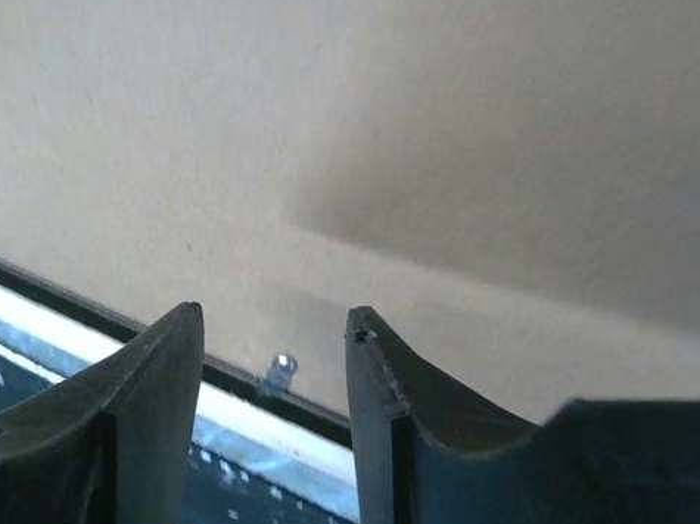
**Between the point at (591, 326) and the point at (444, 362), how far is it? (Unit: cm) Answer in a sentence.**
The distance of the point at (444, 362) from the point at (591, 326) is about 4.2 cm.

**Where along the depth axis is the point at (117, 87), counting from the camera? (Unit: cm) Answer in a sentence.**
The point at (117, 87) appears at a camera distance of 17.0 cm.

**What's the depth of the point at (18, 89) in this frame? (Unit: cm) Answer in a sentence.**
The camera is separated from the point at (18, 89) by 17.8 cm.

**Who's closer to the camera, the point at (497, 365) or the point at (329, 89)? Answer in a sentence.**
Of the two, the point at (497, 365) and the point at (329, 89), the one nearest the camera is the point at (329, 89).

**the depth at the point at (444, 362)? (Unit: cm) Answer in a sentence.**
The picture puts the point at (444, 362) at a depth of 19.0 cm.

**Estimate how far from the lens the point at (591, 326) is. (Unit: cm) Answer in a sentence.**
In this image, the depth of the point at (591, 326) is roughly 16.9 cm.

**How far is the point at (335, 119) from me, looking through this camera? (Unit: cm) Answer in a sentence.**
Relative to the camera, the point at (335, 119) sits at a depth of 16.0 cm.

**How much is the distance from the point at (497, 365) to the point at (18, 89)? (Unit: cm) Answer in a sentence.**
The segment joining the point at (497, 365) and the point at (18, 89) has a length of 16.0 cm.

